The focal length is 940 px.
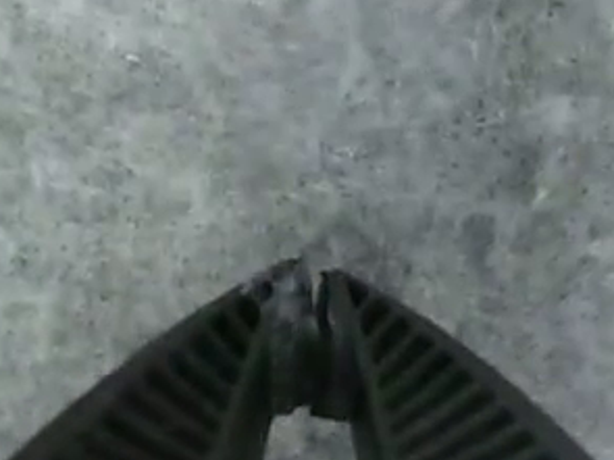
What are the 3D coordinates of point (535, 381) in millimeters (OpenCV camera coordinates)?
(38, 25, 158)

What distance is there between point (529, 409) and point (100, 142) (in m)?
0.076

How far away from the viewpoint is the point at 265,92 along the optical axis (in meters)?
0.150

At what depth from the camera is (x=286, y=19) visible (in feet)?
0.496

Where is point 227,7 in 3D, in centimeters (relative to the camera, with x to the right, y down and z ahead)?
(-1.3, -3.6, 15.0)

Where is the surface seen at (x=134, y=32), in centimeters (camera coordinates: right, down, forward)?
(-2.7, -3.1, 14.7)

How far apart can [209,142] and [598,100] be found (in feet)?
0.228

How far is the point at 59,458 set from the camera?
3.76 inches

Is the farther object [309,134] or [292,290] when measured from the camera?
[309,134]

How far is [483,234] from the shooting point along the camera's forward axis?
0.156m

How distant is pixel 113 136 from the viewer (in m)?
0.145

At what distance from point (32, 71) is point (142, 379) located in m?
0.058

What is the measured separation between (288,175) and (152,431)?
58 millimetres

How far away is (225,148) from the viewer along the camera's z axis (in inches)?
5.83

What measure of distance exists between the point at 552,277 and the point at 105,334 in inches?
2.89

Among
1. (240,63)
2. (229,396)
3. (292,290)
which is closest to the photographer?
(229,396)

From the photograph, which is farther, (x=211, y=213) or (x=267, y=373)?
(x=211, y=213)

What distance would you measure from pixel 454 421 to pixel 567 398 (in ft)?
0.206

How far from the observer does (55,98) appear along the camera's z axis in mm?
143

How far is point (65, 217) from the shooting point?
0.467 ft

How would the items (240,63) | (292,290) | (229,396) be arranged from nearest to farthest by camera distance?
(229,396) < (292,290) < (240,63)

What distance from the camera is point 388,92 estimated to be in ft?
0.505

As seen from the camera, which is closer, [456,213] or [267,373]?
[267,373]
